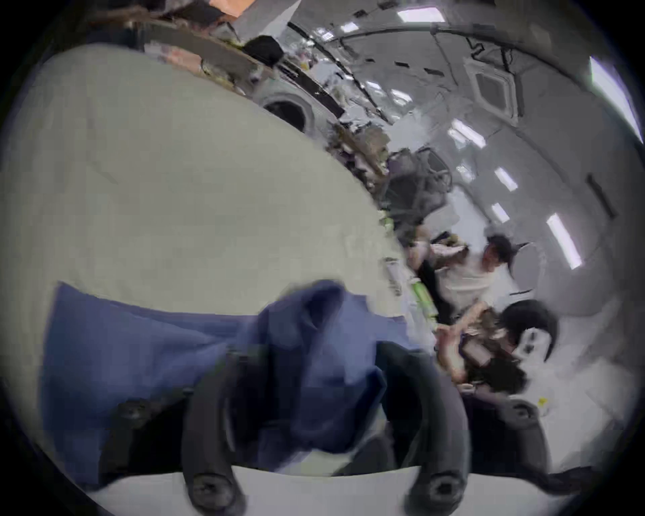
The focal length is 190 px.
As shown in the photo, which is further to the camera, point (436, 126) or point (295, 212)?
point (436, 126)

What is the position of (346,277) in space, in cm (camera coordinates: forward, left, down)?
(34.2, -4.2, 3.4)

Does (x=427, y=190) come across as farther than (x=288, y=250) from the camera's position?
Yes

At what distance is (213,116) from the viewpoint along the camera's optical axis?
0.936 feet

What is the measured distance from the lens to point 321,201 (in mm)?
449

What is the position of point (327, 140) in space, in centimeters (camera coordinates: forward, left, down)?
(128.6, -3.6, -90.4)

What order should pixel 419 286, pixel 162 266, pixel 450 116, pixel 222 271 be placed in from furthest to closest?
pixel 450 116 → pixel 419 286 → pixel 222 271 → pixel 162 266

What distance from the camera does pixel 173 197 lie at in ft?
0.486

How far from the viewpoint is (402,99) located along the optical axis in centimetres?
522.9

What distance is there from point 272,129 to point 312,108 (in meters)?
0.769

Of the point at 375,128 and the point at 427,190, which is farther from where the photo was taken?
the point at 375,128

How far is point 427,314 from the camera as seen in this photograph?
0.660 metres

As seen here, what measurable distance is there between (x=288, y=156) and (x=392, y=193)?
100.6 cm

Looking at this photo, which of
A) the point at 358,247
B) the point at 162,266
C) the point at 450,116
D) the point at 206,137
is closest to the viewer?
the point at 162,266

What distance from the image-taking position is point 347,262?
0.376 m

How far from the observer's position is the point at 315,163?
640mm

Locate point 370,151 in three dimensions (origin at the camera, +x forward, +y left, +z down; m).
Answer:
(1.407, -0.396, -0.900)

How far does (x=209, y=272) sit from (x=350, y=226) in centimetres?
42.2

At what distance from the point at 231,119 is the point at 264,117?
26.4 cm

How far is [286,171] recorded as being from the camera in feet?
1.287

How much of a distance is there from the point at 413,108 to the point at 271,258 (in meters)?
8.056

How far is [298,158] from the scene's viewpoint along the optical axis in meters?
0.520

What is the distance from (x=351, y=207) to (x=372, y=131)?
1.157m
